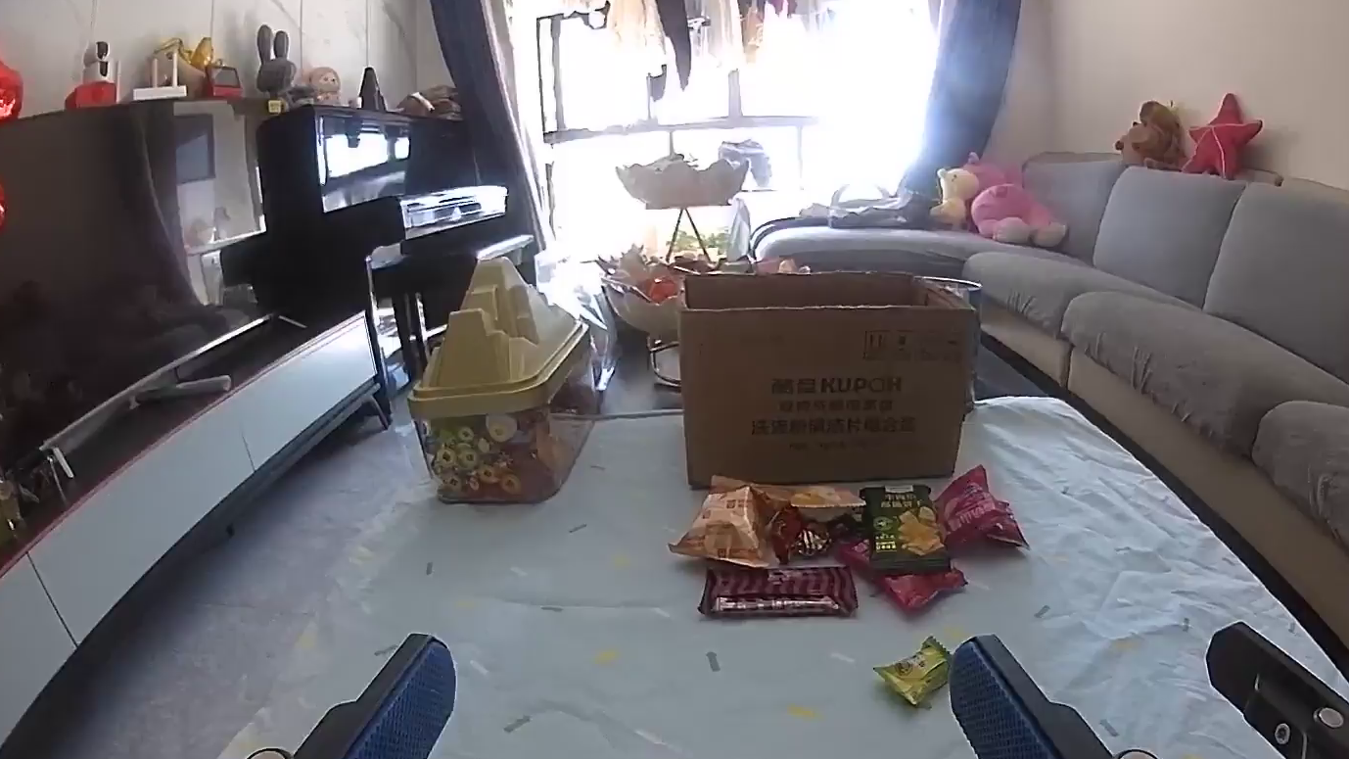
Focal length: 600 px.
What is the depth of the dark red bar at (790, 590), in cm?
37.6
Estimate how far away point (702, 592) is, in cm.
37.6
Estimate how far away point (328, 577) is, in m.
1.095
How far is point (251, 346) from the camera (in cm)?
132.0
